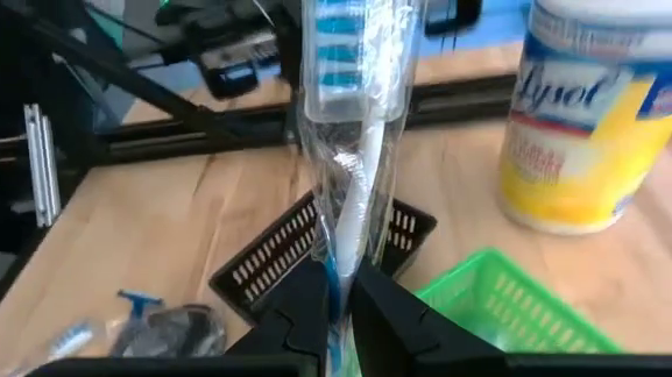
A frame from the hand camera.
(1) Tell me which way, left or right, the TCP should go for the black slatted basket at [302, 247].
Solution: Left for the black slatted basket at [302, 247].
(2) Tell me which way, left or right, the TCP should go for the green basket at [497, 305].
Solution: Right for the green basket at [497, 305].
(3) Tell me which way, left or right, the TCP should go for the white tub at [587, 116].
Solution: Right for the white tub at [587, 116].
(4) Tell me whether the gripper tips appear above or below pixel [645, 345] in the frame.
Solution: The gripper tips appear above pixel [645, 345] in the frame.
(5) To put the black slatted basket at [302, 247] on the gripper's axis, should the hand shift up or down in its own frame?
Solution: Move down.
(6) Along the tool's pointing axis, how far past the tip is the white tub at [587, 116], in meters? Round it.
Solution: Close to 0.16 m.
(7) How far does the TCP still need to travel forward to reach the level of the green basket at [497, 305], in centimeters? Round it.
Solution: 14 cm forward.
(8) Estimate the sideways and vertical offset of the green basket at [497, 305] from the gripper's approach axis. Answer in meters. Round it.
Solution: Move the gripper 0.13 m right and 0.11 m down.
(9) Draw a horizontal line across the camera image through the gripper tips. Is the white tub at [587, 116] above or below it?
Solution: In the camera image, the white tub at [587, 116] is above the gripper tips.
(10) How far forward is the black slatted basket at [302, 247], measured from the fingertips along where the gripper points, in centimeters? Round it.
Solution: 23 cm forward.
